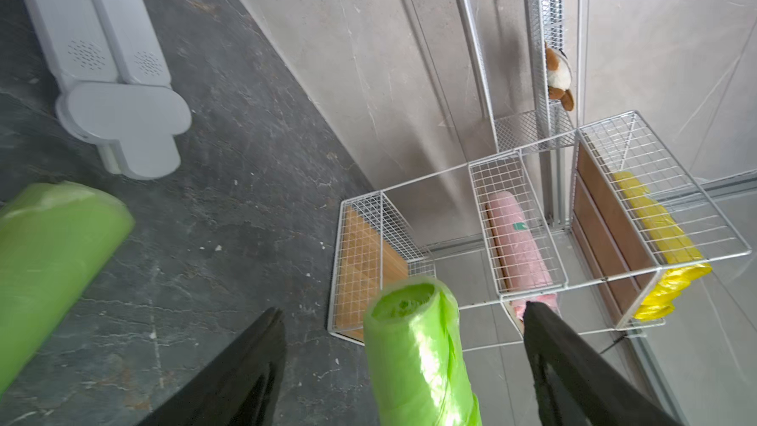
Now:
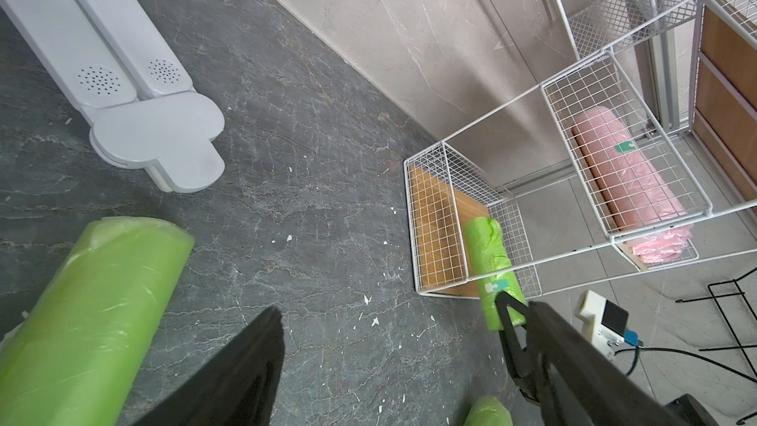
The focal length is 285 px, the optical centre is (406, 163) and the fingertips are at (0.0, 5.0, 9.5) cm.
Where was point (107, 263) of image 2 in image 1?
[51, 225]
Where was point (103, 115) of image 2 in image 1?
[80, 87]
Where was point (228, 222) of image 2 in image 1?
[163, 218]
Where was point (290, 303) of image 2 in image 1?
[203, 314]
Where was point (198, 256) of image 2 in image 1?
[124, 245]
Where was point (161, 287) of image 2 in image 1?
[92, 263]
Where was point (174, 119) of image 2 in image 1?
[144, 107]
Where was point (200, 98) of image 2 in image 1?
[174, 95]
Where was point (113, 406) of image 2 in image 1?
[4, 378]
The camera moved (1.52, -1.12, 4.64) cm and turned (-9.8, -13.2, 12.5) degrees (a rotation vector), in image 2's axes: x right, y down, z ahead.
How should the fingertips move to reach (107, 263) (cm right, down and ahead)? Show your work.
Match in image 1: (51, 225)
Lens distortion: small
Corrected for the turn = (51, 225) rotated by (9.8, 13.2, -12.5) degrees = (202, 220)
Parallax in x = 202 - 107 = 95 px
Pixels from centre = 202 - 406 = -204 px
Depth = (focal length × move right - pixels from centre × move ahead) / parallax = (285 × 1.52 - (-204) × 4.64) / 95 = (433.2 - (-946.56)) / 95 = 1379.76 / 95 = 14.5 cm
Right of the camera ≈ -15.2 cm
Down from the camera ≈ 4.8 cm
Offset = (right, down, depth) - fingertips = (-15.2, 4.8, 14.5) - (0.0, 5.0, 9.5) = (-15.2, -0.2, 5.0) cm
Is that point where the fingertips would close? no
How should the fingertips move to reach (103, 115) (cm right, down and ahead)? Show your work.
Match in image 1: (80, 87)
Lens distortion: small
Corrected for the turn = (80, 87) rotated by (9.8, 13.2, -12.5) degrees = (182, 109)
Parallax in x = 182 - 103 = 79 px
Pixels from centre = 182 - 406 = -224 px
Depth = (focal length × move right - pixels from centre × move ahead) / parallax = (285 × 1.52 - (-224) × 4.64) / 79 = (433.2 - (-1039.36)) / 79 = 1472.56 / 79 = 18.6 cm
Right of the camera ≈ -19.8 cm
Down from the camera ≈ -2.9 cm
Offset = (right, down, depth) - fingertips = (-19.8, -2.9, 18.6) - (0.0, 5.0, 9.5) = (-19.8, -7.9, 9.1) cm
Is that point where the fingertips would close? no
